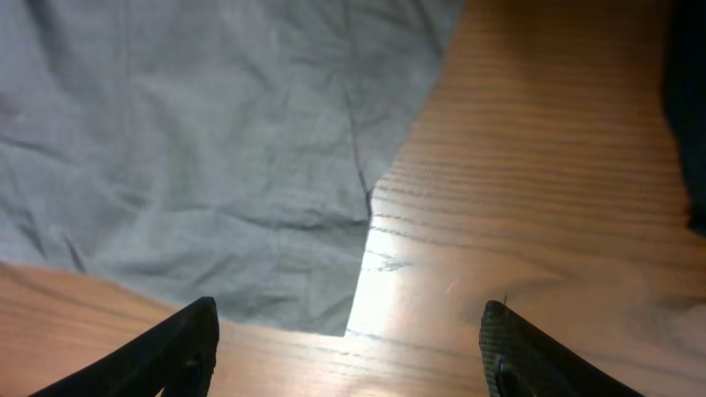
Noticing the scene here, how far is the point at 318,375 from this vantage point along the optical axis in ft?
0.833

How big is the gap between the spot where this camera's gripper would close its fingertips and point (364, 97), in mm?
114

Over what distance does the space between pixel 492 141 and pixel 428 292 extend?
9.6cm

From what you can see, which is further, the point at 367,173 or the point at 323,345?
the point at 323,345

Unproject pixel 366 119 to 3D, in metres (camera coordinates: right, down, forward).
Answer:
(0.008, -0.038, 0.176)

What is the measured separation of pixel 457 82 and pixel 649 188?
0.108m

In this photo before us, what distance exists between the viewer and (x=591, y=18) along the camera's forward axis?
0.486 feet

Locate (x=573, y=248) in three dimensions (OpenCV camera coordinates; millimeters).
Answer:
(120, 28, 191)

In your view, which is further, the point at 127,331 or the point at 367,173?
the point at 127,331

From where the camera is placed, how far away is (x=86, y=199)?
0.714 ft

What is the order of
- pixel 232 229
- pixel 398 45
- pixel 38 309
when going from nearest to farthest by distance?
1. pixel 398 45
2. pixel 232 229
3. pixel 38 309

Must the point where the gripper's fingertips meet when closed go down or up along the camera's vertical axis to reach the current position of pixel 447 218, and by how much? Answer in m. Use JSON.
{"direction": "up", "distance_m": 0.023}

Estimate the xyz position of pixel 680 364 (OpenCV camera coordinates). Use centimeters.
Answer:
(19.7, 10.0, 21.2)

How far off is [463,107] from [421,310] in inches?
4.85

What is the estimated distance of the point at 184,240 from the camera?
22.0 cm

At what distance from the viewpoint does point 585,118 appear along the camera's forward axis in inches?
6.46

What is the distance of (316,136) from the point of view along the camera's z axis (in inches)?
7.21

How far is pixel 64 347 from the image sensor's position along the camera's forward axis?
276 millimetres

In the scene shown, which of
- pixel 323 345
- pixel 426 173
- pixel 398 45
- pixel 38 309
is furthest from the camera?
pixel 38 309

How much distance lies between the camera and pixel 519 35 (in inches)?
6.06

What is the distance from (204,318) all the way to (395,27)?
0.456 feet

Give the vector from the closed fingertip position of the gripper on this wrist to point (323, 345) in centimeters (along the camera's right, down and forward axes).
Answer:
(-1.7, 6.6, 14.6)

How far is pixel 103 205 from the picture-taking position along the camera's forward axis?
21.8cm

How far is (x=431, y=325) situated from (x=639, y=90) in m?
0.163

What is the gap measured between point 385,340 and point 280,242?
0.095 meters

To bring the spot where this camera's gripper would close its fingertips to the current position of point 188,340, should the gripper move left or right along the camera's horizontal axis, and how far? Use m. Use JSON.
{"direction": "left", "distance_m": 0.035}

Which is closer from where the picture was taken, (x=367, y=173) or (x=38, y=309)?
(x=367, y=173)
